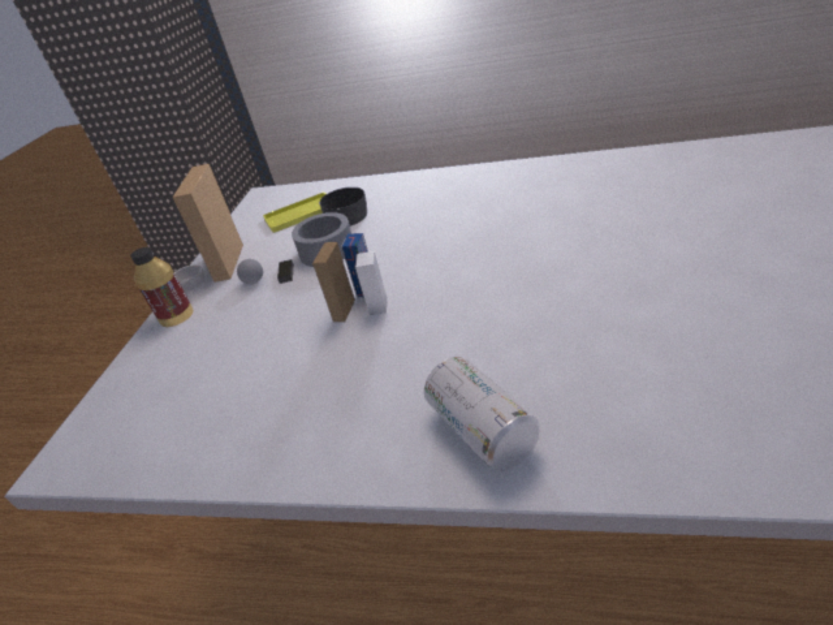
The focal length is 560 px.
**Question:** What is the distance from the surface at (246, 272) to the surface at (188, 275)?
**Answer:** 15.1 cm

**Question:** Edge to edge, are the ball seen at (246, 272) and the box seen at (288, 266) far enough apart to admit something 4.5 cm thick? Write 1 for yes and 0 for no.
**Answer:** 0

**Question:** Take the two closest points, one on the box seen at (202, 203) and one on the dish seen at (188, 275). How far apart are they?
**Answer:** 1.8 cm

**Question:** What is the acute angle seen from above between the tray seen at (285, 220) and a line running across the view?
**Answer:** 27 deg

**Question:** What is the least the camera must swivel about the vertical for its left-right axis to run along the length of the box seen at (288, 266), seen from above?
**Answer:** 82 deg

